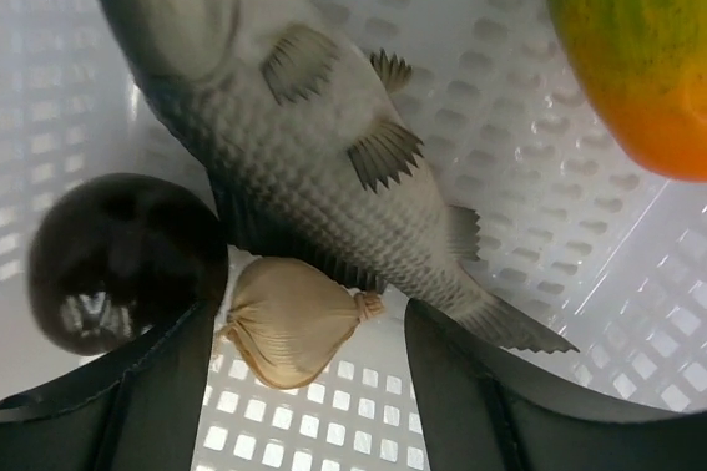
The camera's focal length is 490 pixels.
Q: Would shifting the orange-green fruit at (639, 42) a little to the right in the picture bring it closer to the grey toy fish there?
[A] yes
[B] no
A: B
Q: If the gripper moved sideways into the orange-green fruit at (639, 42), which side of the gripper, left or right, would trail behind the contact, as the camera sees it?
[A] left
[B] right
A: A
